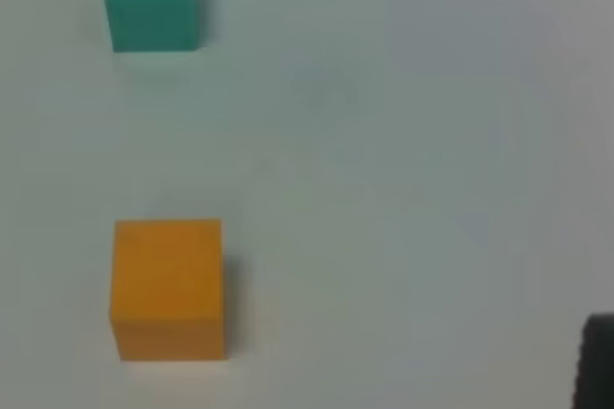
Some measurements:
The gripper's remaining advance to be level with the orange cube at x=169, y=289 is 20.2 cm.
